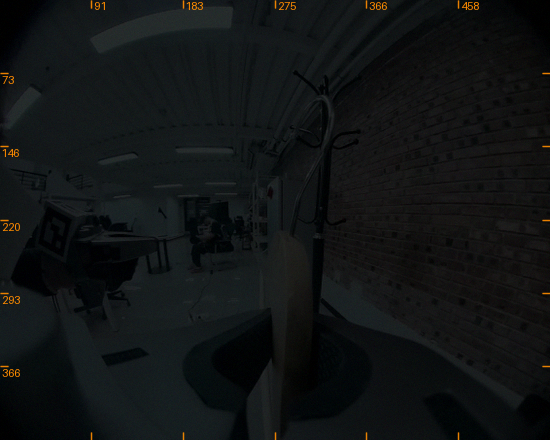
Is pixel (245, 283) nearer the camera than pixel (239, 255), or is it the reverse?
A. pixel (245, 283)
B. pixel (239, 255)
A. pixel (245, 283)
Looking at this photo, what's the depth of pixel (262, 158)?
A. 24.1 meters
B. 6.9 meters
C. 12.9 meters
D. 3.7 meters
D. 3.7 meters
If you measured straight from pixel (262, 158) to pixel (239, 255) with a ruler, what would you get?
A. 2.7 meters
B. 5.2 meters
A. 2.7 meters
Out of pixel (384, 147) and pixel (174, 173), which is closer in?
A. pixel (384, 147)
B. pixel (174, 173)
A. pixel (384, 147)
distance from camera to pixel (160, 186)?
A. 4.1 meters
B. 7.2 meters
A. 4.1 meters
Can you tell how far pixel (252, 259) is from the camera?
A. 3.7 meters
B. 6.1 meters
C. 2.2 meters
A. 3.7 meters
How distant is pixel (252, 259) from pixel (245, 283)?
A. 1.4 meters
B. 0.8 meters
A. 1.4 meters
